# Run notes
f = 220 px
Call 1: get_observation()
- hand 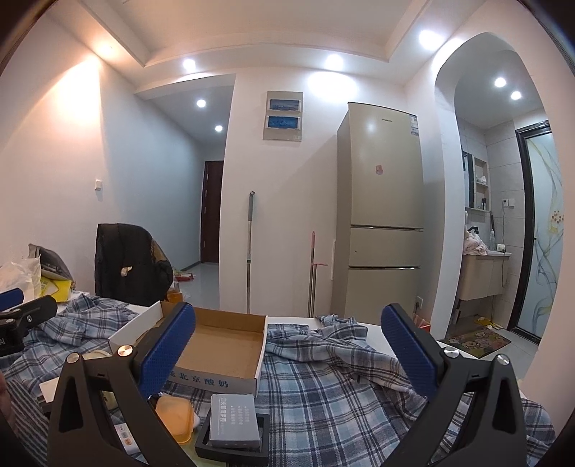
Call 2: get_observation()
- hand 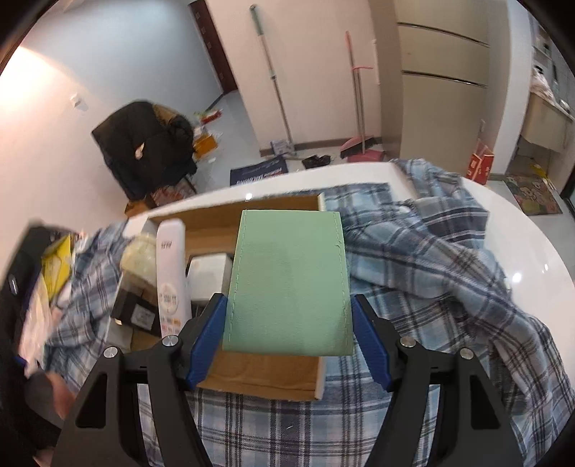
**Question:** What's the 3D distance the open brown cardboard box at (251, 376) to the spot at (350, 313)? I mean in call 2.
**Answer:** 12 cm

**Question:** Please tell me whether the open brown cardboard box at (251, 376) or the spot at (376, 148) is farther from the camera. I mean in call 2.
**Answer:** the spot at (376, 148)

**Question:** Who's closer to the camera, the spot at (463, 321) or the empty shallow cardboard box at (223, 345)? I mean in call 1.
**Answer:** the empty shallow cardboard box at (223, 345)

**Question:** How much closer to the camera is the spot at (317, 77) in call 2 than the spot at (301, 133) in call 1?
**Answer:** 59 cm

